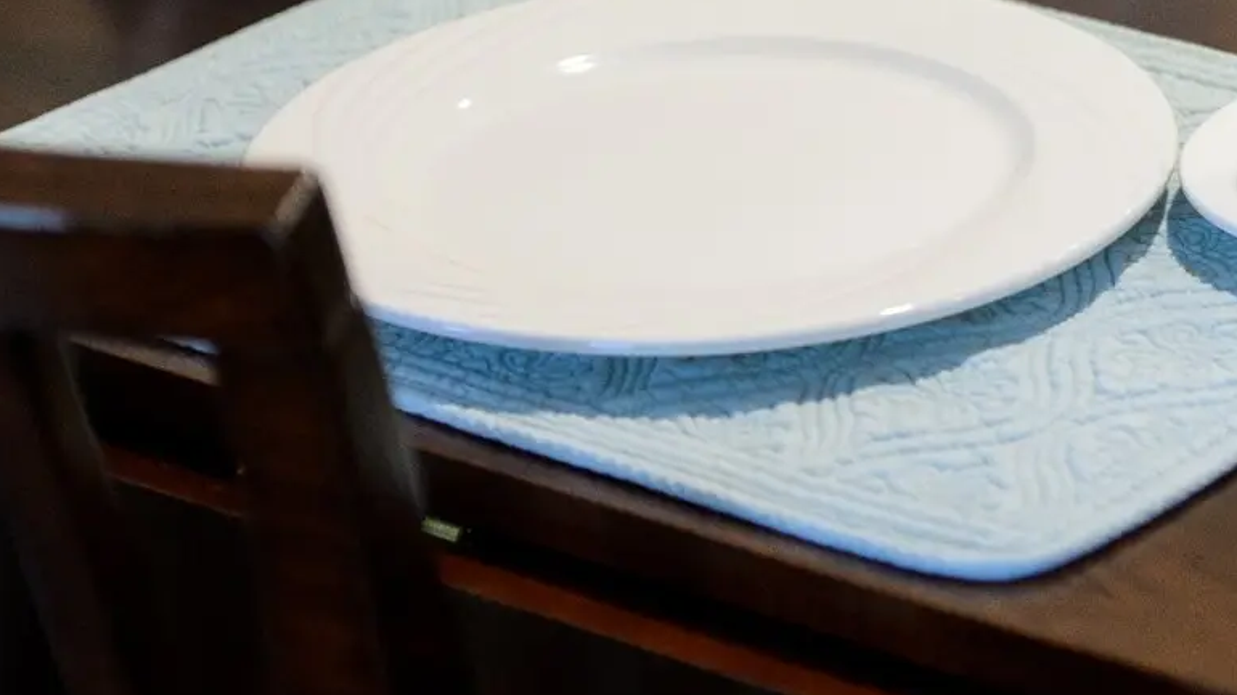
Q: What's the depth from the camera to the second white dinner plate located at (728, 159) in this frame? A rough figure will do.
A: The depth is 1.6m.
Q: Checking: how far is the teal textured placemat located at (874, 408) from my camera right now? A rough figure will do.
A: Looks like 1.4m.
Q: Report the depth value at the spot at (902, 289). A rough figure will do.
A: Roughly 1.5m from the viewpoint.
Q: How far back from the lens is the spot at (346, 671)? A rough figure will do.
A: The depth is 1.3m.
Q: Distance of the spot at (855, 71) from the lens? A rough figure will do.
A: Looks like 1.6m.
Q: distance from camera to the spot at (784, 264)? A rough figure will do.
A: 1.5m or so.
